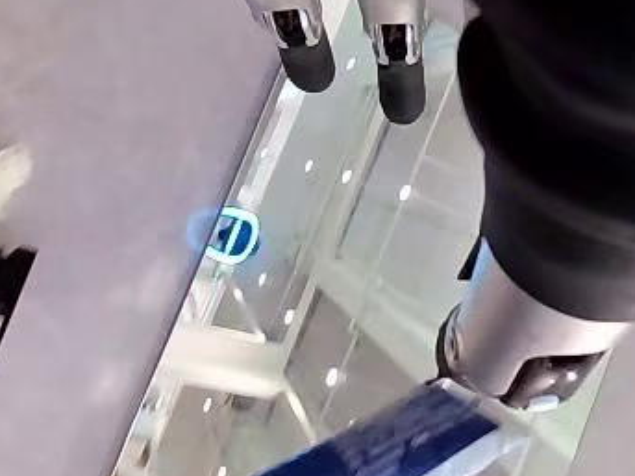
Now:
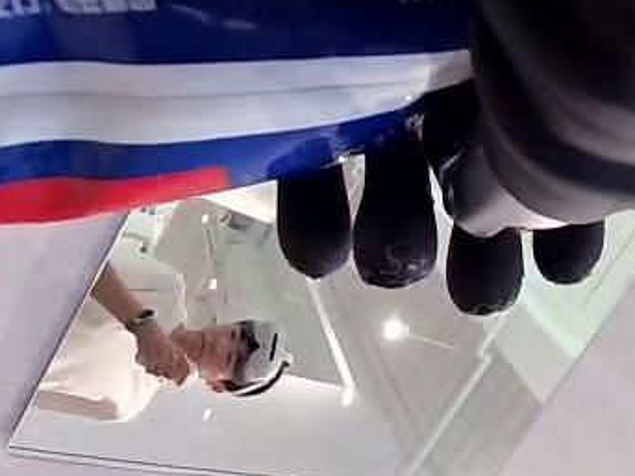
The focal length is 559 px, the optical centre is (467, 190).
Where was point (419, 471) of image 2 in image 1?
out of view
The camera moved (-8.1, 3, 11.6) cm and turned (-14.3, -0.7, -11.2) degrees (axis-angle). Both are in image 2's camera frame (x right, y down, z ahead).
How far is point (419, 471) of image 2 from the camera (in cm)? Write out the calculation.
Same point in image 1: out of view, so can't triangulate
Depth ≈ 90.0 cm
